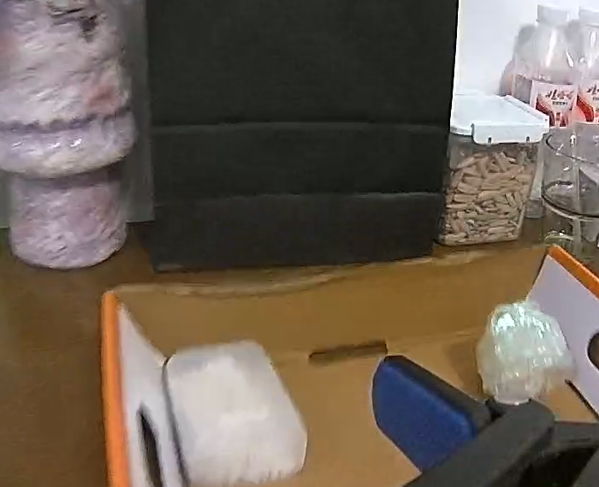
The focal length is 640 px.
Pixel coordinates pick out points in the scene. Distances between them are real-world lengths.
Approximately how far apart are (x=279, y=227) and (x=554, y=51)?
35.0cm

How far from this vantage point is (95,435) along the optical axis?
1.214 feet

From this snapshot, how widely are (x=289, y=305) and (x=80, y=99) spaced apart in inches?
8.89

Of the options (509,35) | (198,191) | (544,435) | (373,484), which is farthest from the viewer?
(509,35)

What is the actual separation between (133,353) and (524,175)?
412mm

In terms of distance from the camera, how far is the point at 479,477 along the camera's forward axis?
0.080 meters

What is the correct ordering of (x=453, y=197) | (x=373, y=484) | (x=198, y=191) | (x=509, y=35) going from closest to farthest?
(x=373, y=484), (x=198, y=191), (x=453, y=197), (x=509, y=35)

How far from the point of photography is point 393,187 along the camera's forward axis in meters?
0.563

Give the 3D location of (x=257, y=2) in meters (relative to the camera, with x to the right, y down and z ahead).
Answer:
(-0.028, -0.187, 0.473)

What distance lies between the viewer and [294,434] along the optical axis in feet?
1.093

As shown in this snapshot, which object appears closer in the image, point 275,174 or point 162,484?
point 162,484

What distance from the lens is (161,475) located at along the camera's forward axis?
1.006 feet

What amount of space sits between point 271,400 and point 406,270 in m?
0.143

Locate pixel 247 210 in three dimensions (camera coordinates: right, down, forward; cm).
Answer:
(-4.4, -2.8, 54.4)

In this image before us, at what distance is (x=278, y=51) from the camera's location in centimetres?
49.3

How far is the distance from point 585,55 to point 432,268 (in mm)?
372

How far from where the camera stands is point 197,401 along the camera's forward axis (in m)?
0.347

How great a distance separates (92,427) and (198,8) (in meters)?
0.316

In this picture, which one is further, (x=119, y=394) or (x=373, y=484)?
(x=373, y=484)

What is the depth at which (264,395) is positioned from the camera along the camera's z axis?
35.3cm

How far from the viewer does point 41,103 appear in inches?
17.82

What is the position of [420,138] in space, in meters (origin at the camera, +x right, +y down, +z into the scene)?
(0.107, -0.089, 0.544)

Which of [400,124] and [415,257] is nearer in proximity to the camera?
[400,124]
